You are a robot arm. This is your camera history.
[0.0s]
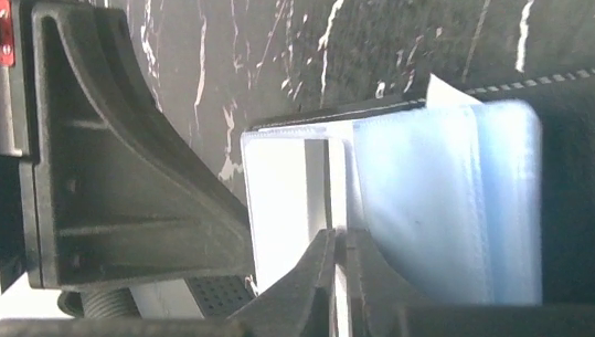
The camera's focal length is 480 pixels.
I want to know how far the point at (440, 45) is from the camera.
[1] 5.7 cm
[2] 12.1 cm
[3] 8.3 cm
2
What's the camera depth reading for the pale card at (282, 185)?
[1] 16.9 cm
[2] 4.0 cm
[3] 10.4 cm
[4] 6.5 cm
1
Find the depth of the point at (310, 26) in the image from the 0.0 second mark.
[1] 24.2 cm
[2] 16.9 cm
2
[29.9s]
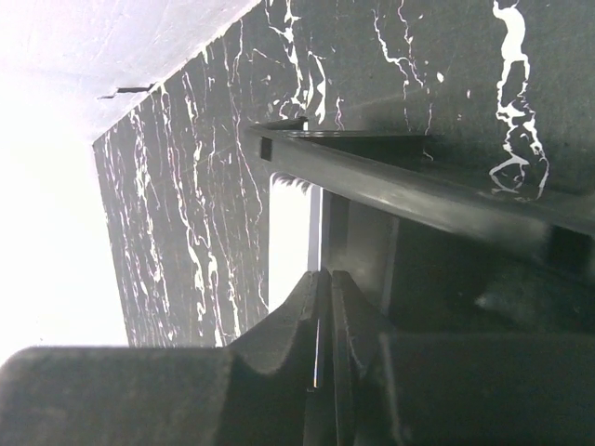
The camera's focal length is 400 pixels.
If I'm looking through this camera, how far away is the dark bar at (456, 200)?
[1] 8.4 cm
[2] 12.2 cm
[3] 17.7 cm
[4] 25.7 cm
1
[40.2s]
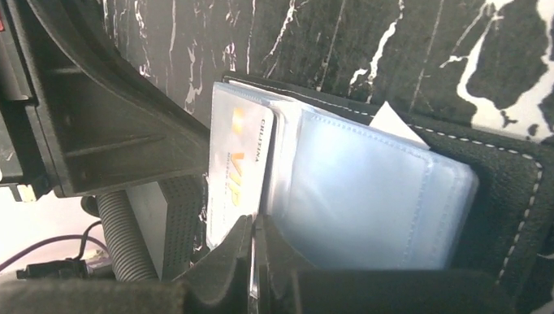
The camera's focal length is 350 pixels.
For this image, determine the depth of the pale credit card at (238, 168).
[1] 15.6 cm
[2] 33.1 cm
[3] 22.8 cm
1
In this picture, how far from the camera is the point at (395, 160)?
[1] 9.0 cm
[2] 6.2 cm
1
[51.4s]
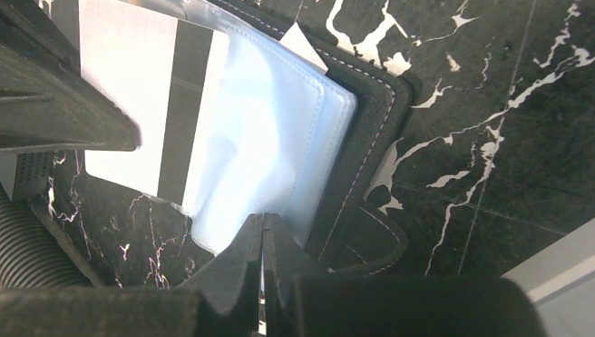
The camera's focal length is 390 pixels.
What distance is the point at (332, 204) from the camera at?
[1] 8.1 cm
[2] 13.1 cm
2
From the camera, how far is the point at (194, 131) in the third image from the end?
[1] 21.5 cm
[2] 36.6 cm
2
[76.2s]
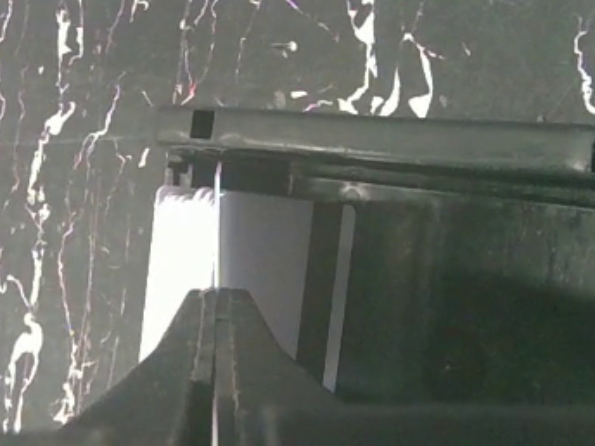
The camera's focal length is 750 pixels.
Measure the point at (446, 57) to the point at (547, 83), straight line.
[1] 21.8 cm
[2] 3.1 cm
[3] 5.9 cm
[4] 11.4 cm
2
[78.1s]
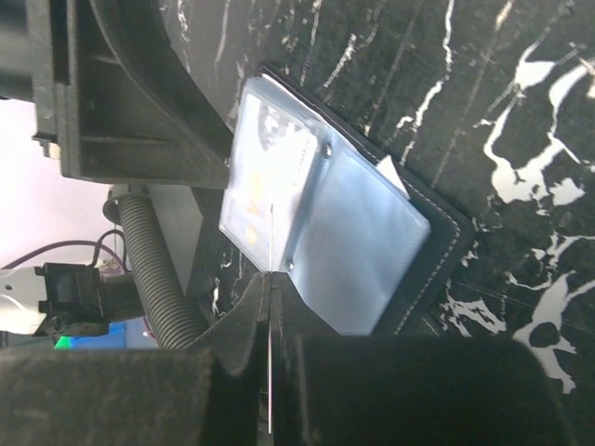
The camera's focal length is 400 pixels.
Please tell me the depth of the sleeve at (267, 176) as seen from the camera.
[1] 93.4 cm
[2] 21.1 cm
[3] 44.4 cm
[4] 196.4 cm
2
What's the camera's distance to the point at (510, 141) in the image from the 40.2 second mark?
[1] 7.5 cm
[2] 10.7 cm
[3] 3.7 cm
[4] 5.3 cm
1
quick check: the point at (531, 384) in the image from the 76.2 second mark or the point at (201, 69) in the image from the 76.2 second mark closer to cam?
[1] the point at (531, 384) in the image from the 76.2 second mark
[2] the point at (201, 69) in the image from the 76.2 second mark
1
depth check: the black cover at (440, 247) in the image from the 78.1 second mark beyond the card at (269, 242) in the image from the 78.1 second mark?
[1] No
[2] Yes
1
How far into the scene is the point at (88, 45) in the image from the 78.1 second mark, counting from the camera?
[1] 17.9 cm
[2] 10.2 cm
1
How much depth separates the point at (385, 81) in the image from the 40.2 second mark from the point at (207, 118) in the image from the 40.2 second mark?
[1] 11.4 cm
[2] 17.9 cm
1
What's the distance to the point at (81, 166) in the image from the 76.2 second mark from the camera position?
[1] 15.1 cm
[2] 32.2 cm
2
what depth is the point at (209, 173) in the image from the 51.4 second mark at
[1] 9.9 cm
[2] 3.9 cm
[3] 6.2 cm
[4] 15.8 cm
4
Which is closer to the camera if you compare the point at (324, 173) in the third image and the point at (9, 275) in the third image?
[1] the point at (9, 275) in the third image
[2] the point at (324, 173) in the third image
2
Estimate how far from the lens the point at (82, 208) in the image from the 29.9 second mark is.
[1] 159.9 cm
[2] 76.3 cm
2
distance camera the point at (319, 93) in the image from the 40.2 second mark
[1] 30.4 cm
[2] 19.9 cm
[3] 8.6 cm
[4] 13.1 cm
4
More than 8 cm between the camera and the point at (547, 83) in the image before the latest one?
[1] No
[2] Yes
2
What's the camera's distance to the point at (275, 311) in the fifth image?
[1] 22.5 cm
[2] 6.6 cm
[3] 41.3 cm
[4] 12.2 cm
1
